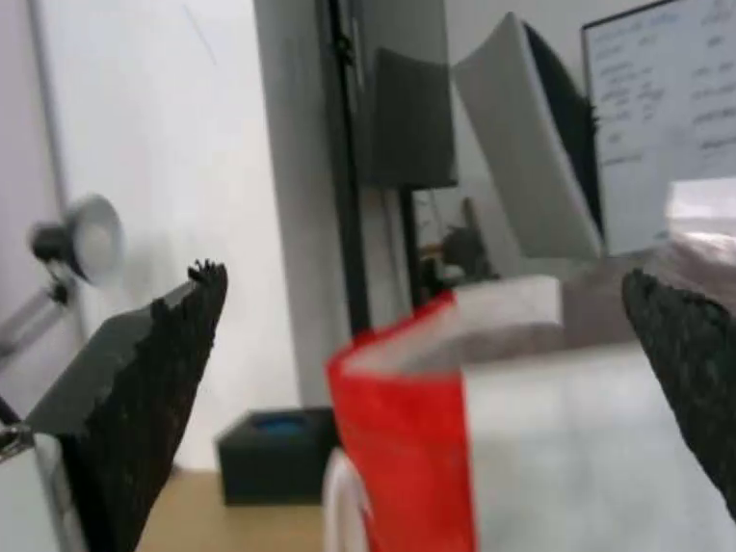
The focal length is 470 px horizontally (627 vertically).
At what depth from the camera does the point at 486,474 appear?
192mm

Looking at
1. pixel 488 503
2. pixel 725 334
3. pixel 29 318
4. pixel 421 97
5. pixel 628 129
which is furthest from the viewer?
pixel 628 129

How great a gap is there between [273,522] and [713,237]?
0.695 meters

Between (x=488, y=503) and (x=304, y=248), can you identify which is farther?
(x=304, y=248)

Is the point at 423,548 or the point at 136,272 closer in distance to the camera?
the point at 423,548

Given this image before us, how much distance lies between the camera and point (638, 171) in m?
2.411

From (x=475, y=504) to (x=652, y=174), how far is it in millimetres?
2671

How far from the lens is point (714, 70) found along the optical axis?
7.393 ft

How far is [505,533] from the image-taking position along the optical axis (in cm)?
19.3

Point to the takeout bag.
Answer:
(496, 436)

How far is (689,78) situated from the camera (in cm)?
229.3

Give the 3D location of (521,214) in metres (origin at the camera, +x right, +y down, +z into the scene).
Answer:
(0.647, -0.194, 1.949)

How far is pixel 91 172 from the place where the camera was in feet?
3.411

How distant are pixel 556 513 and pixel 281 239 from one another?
30.42 inches

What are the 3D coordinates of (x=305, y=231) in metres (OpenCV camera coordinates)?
(-0.130, -0.070, 0.998)

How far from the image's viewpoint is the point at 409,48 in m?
1.199

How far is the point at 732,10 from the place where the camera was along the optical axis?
7.217ft

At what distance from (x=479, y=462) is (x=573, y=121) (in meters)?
1.672
